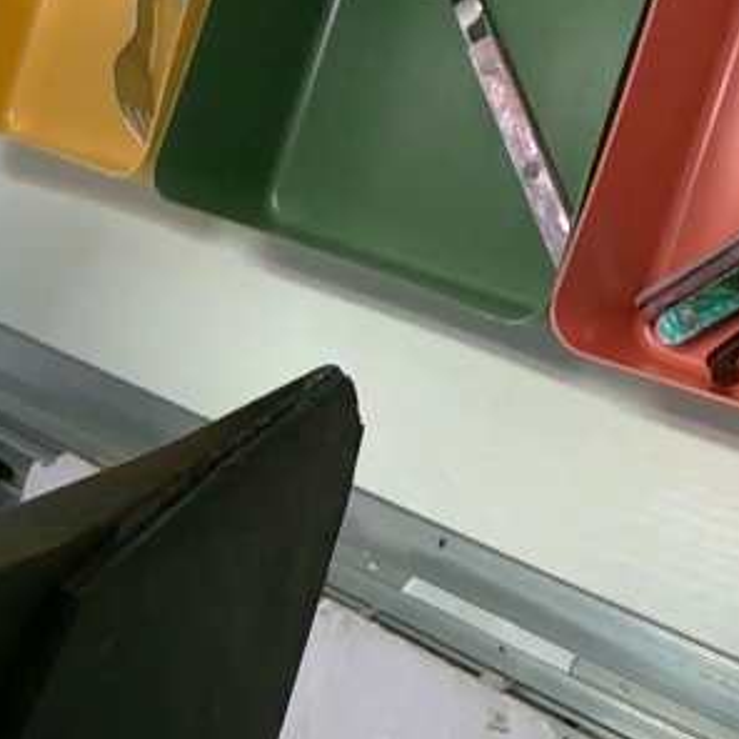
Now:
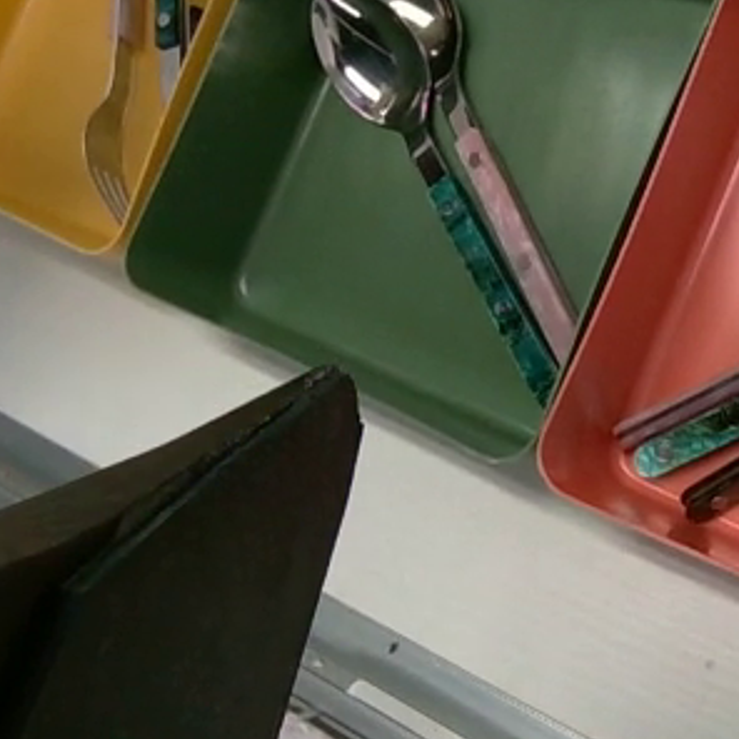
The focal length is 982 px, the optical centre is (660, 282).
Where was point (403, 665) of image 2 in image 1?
[452, 559]
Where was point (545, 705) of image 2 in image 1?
[589, 582]
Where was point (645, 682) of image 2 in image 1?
[686, 551]
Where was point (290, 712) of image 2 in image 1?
[346, 608]
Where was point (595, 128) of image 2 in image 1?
[599, 9]
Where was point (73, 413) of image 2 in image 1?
[127, 346]
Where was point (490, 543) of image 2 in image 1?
[525, 428]
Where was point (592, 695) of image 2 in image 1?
[635, 568]
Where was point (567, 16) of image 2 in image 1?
out of view
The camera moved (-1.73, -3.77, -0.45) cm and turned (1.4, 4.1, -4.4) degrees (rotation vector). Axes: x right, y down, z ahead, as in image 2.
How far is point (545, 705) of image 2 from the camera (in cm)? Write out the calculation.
Match in image 1: (589, 582)
Lens distortion: small
With the camera's turn undone = (589, 582) rotated by (-1.4, -4.1, 4.4) degrees = (493, 602)
Disparity in y = 602 - 705 = -103 px
Pixels from centre = 602 - 282 = 320 px
Depth = (focal length * move down - pixels from centre * move ahead) / disparity = (982 * (-3.77) - 320 * (-0.45)) / (-103) = (-3702.14 - (-144)) / (-103) = -3558.14 / (-103) = 34.5 cm
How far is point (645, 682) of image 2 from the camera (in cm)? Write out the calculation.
Match in image 1: (686, 551)
Lens distortion: small
With the camera's turn undone = (686, 551) rotated by (-1.4, -4.1, 4.4) degrees = (594, 576)
Disparity in y = 576 - 682 = -106 px
Pixels from centre = 576 - 282 = 294 px
Depth = (focal length * move down - pixels from centre * move ahead) / disparity = (982 * (-3.77) - 294 * (-0.45)) / (-106) = (-3702.14 - (-132.3)) / (-106) = -3569.84 / (-106) = 33.7 cm
